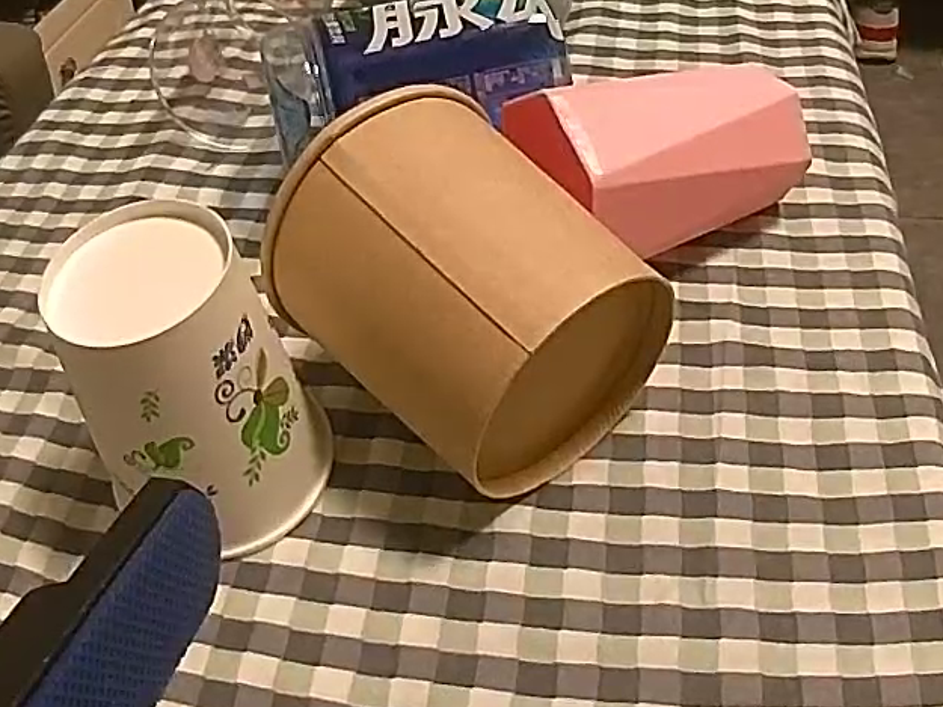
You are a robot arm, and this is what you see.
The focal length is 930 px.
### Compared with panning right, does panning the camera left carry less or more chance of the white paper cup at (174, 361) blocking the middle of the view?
more

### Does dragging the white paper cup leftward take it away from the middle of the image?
yes

